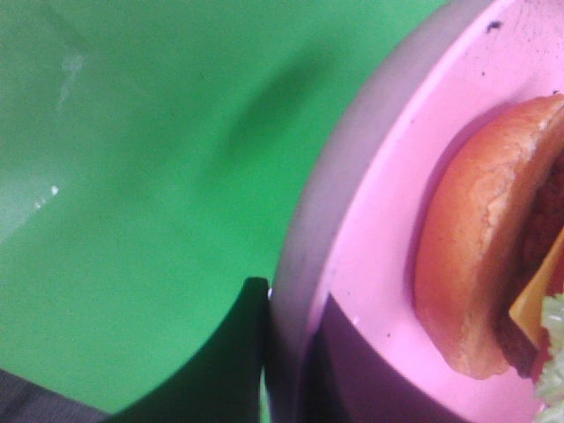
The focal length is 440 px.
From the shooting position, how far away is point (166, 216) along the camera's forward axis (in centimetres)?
20.6

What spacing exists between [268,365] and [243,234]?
0.468 feet

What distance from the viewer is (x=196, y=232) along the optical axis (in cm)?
22.0

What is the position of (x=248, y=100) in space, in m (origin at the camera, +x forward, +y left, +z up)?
(0.216, 0.017, 0.047)

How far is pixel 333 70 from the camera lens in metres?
0.242

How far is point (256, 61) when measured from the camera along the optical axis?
0.692ft

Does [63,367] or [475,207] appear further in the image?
[63,367]

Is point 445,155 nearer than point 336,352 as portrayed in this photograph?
No

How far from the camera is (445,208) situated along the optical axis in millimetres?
151

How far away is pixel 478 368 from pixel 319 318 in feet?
0.287

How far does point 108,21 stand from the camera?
17.2cm

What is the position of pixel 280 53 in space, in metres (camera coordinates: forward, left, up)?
(0.218, 0.001, 0.070)

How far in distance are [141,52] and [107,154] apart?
4.4 cm

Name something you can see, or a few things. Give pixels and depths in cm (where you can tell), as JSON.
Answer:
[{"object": "pink plate", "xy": [371, 247]}, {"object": "burger", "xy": [493, 256], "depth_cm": 14.1}]

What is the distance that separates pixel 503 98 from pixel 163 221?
0.149 metres

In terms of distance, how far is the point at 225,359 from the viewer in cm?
7.7

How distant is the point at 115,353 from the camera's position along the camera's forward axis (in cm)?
21.0

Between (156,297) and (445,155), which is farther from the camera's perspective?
(156,297)
